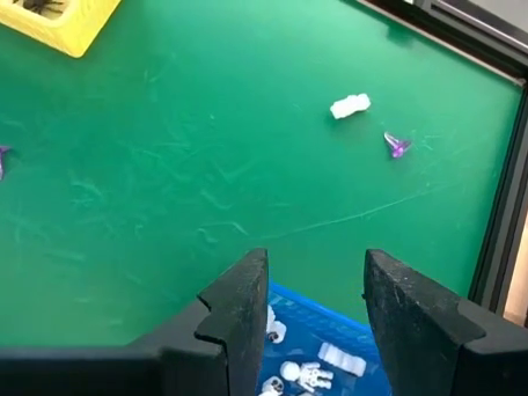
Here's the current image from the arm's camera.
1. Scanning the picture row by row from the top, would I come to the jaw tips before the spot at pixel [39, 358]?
Yes.
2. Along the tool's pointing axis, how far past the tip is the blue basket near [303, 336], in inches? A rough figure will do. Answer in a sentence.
The remaining forward travel before the fingers are even with the blue basket near [303, 336] is 5 inches.
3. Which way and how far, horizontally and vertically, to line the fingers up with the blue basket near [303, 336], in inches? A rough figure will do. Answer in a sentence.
The gripper is lined up with the blue basket near [303, 336] once it moves 0 inches left and 5 inches down.
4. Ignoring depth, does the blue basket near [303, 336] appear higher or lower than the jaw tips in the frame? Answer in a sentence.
The blue basket near [303, 336] is lower in the frame.
